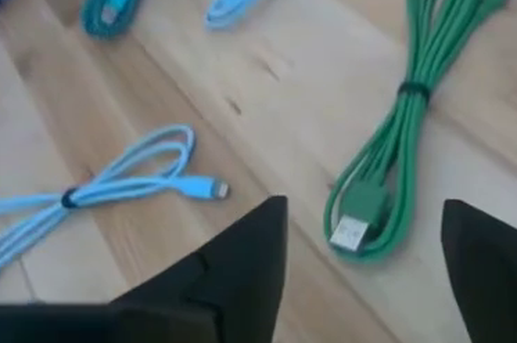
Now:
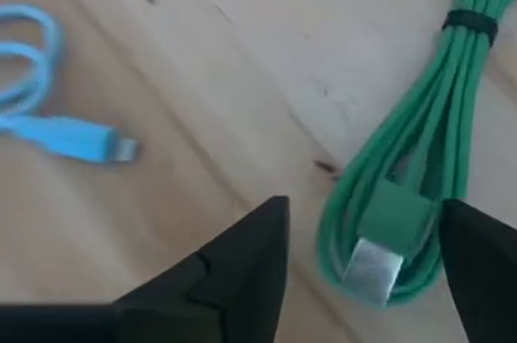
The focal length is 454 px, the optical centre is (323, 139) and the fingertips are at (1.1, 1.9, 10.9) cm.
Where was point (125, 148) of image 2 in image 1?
[222, 189]
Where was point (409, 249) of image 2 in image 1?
[374, 218]
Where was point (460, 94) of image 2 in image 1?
[405, 129]
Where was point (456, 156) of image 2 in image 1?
[405, 162]
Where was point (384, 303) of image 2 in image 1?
[361, 255]
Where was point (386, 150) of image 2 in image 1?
[361, 165]
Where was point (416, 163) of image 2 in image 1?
[381, 172]
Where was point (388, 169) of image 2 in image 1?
[361, 175]
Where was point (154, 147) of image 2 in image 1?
[239, 191]
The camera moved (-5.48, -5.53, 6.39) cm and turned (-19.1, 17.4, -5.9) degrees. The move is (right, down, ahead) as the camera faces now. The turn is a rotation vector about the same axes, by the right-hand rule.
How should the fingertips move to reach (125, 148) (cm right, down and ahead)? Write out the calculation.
In image 1: (222, 189)
Lens distortion: small
With the camera's turn undone = (222, 189) rotated by (19.1, -17.4, 5.9) degrees = (59, 11)
Disparity in y = 11 - 148 = -137 px
Pixels from centre = 11 - 139 = -128 px
Depth = (focal length * move down - pixels from centre * move ahead) / disparity = (454 * (-5.53) - (-128) * 6.39) / (-137) = (-2510.62 - (-817.92)) / (-137) = -1692.7 / (-137) = 12.4 cm
Right of the camera = (x - centre x) * depth / focal length = (125 - 323) * 12.4 / 454 = -5.4 cm
Down from the camera = (y - centre y) * depth / focal length = (148 - 139) * 12.4 / 454 = 0.2 cm
Offset = (right, down, depth) - fingertips = (-5.4, 0.2, 12.4) - (1.1, 1.9, 10.9) = (-6.5, -1.7, 1.5) cm
Is that point where the fingertips would close? no
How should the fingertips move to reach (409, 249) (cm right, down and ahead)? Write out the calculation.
In image 1: (374, 218)
Lens distortion: small
With the camera's turn undone = (374, 218) rotated by (19.1, -17.4, 5.9) degrees = (233, 62)
Disparity in y = 62 - 249 = -187 px
Pixels from centre = 62 - 139 = -77 px
Depth = (focal length * move down - pixels from centre * move ahead) / disparity = (454 * (-5.53) - (-77) * 6.39) / (-187) = (-2510.62 - (-492.03)) / (-187) = -2018.59 / (-187) = 10.8 cm
Right of the camera = (x - centre x) * depth / focal length = (409 - 323) * 10.8 / 454 = 2.0 cm
Down from the camera = (y - centre y) * depth / focal length = (249 - 139) * 10.8 / 454 = 2.6 cm
Offset = (right, down, depth) - fingertips = (2.0, 2.6, 10.8) - (1.1, 1.9, 10.9) = (0.9, 0.7, -0.1) cm
Is that point where the fingertips would close? yes
